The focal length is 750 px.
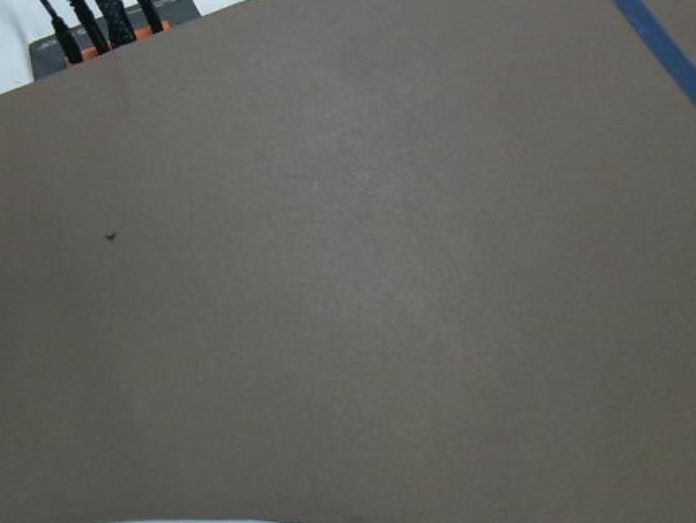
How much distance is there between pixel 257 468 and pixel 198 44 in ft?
0.56

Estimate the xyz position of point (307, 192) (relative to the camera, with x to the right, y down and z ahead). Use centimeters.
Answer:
(-1.5, -2.5, 27.1)

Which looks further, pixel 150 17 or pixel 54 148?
pixel 150 17

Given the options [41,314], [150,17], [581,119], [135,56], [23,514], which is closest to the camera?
[23,514]

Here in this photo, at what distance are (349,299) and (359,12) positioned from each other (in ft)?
0.42

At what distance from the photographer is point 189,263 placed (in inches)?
10.24

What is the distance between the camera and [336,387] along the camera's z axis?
23.8cm

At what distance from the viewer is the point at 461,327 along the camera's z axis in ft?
0.80

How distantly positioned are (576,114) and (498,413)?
0.12 m

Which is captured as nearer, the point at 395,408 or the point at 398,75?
the point at 395,408

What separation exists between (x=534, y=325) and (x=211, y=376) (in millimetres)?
106

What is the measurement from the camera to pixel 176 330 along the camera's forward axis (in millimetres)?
249

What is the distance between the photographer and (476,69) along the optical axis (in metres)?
0.29

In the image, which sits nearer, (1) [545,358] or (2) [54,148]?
(1) [545,358]

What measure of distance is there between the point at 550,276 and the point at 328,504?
10.3 centimetres

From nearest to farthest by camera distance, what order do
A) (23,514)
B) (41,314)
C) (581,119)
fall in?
(23,514), (41,314), (581,119)

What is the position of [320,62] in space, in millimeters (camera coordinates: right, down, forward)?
(-11, -78, 296)

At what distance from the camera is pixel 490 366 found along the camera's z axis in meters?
0.24

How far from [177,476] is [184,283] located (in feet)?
0.21

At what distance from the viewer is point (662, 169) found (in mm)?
267

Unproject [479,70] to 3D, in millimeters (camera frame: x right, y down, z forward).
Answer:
(51, -74, 291)

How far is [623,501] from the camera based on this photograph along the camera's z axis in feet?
0.72

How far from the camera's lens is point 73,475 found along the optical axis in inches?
9.04
